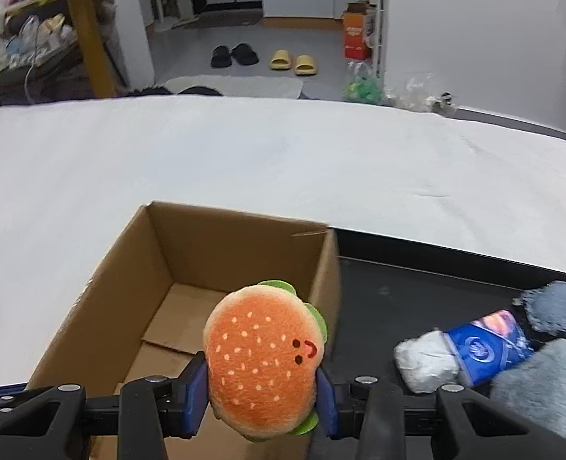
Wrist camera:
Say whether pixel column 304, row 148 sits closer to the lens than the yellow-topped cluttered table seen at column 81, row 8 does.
Yes

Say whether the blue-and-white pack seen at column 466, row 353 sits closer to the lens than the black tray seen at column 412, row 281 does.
Yes

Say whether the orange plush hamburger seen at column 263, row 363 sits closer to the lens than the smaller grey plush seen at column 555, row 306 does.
Yes

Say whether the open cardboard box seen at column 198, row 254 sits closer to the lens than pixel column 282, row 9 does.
Yes

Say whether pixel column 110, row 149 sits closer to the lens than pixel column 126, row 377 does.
No

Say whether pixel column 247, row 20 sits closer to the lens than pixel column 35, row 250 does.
No

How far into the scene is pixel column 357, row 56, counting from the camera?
2.028 m

